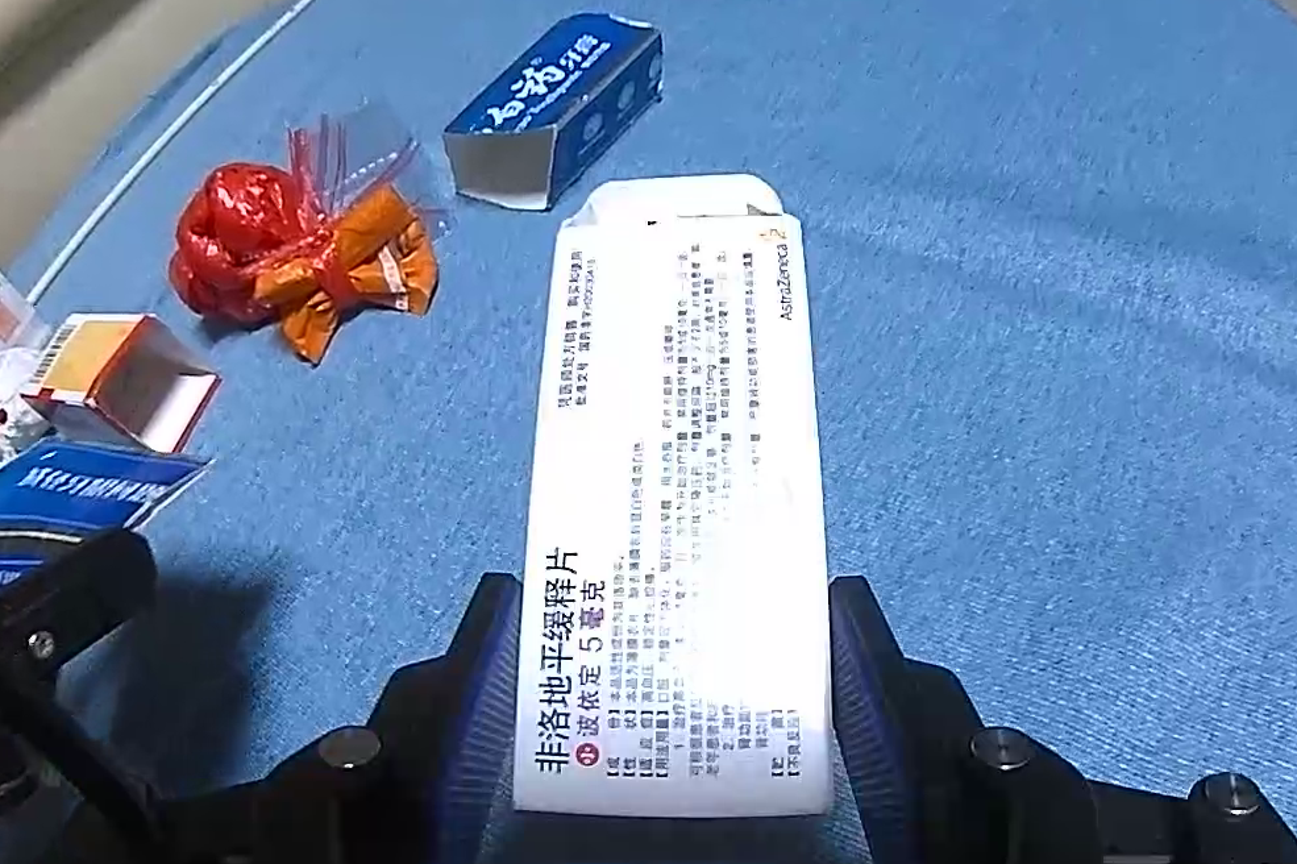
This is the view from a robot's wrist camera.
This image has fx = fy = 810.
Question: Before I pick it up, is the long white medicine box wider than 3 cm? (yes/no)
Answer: yes

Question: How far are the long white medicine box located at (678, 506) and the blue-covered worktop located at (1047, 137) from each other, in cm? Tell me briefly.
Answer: Roughly 23.1 cm in a straight line.

